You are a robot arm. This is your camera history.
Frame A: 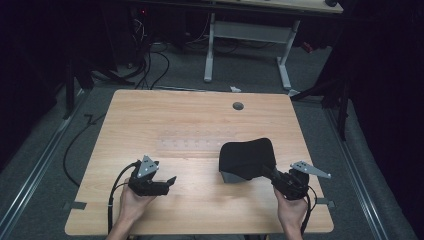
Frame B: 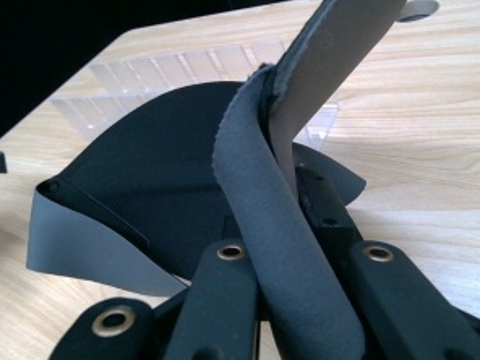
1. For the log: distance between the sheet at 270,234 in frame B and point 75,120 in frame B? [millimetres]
386 millimeters
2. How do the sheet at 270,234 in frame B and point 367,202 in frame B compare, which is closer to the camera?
the sheet at 270,234 in frame B
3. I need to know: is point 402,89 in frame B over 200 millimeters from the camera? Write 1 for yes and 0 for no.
1
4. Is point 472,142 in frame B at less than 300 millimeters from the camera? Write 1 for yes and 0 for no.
1
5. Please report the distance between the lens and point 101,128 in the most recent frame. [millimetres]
391 millimeters
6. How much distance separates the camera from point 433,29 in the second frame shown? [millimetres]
331 millimeters
